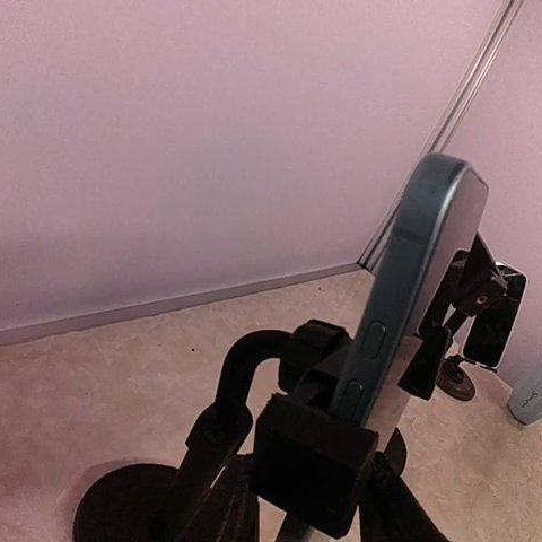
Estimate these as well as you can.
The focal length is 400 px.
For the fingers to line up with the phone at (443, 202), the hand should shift 22 millimeters to the right.
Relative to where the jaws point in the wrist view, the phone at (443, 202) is 69 millimeters up.
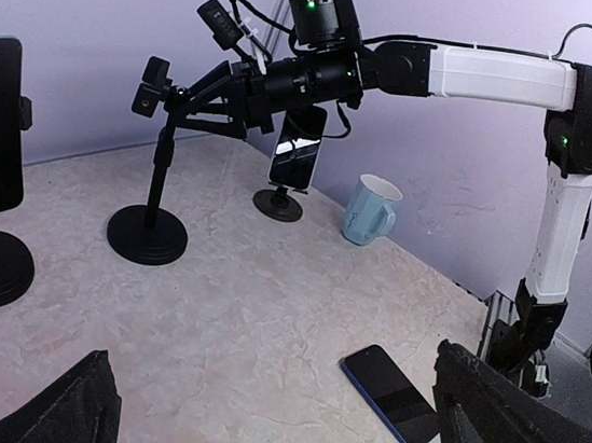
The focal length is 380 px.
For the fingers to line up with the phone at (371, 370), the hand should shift 122 millimeters to the right.
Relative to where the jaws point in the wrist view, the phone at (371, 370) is 297 millimeters down.
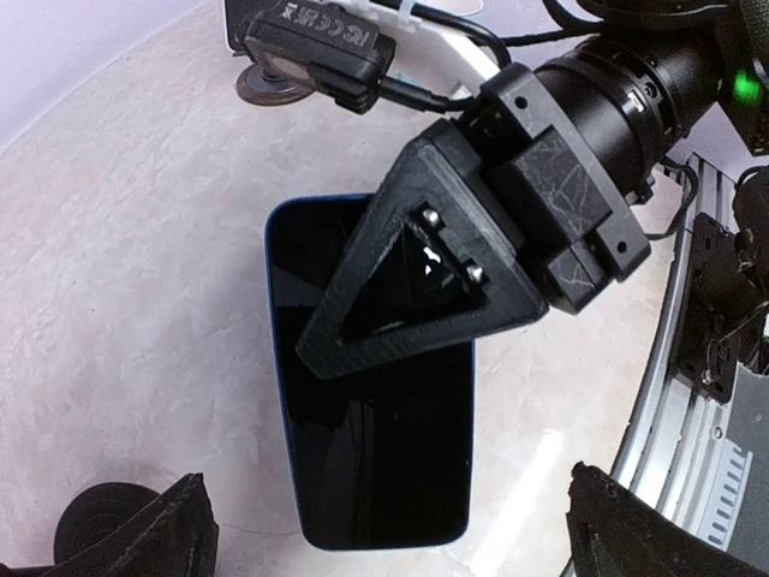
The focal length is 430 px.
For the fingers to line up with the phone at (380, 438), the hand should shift 3 millimeters to the left.
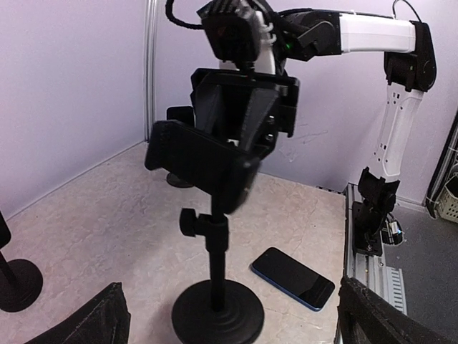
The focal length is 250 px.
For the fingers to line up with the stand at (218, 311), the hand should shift 14 millimeters to the left.
